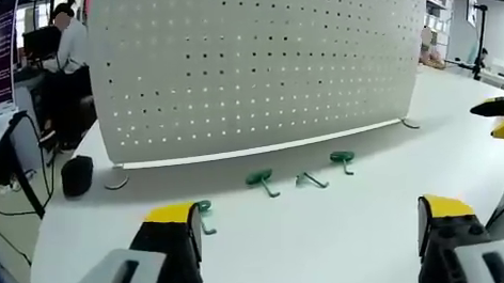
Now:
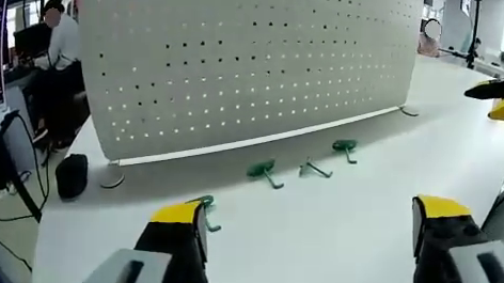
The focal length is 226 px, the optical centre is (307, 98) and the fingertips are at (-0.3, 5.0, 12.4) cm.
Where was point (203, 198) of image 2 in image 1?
[200, 203]
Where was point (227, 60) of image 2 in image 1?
[228, 72]
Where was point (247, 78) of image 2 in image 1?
[247, 90]
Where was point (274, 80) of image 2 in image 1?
[274, 92]
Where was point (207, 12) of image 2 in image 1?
[210, 24]
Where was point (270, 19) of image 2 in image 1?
[270, 33]
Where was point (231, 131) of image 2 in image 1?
[231, 141]
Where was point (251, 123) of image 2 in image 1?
[251, 133]
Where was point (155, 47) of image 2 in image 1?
[160, 57]
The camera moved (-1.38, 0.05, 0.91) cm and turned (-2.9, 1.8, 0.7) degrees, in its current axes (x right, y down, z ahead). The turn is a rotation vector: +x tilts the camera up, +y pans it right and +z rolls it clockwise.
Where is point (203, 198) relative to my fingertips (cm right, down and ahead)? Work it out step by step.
Match in image 1: (200, 203)
Lens distortion: too large to triangulate
Depth by eye: about 22.9 cm
Right of the camera: about -12.4 cm
Down from the camera: about 11.9 cm
Offset = (right, down, depth) - fingertips = (-12.4, 11.9, 22.9) - (-0.3, 5.0, 12.4) = (-12.1, 6.9, 10.5) cm
Is that point where the fingertips would close? no
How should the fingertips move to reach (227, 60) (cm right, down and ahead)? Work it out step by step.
Match in image 1: (228, 72)
Lens distortion: small
With the camera's turn undone = (228, 72) rotated by (2.9, -1.8, -0.7) degrees = (219, 61)
Disparity in x = 219 - 227 = -8 px, too small to triangulate
Depth by eye: about 31.4 cm
Right of the camera: about -11.7 cm
Down from the camera: about -5.6 cm
Offset = (right, down, depth) - fingertips = (-11.7, -5.6, 31.4) - (-0.3, 5.0, 12.4) = (-11.4, -10.6, 19.0) cm
Is that point where the fingertips would close? no
